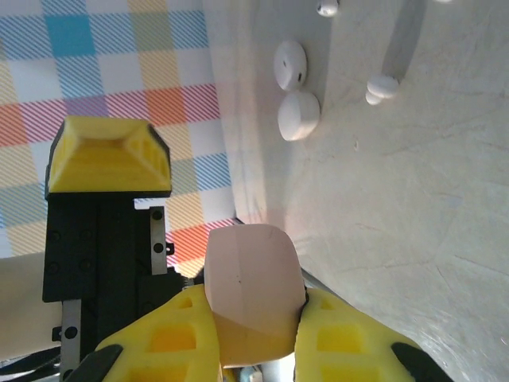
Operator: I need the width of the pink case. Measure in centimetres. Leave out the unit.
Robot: 2.6
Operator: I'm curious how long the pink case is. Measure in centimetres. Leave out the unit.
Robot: 3.7
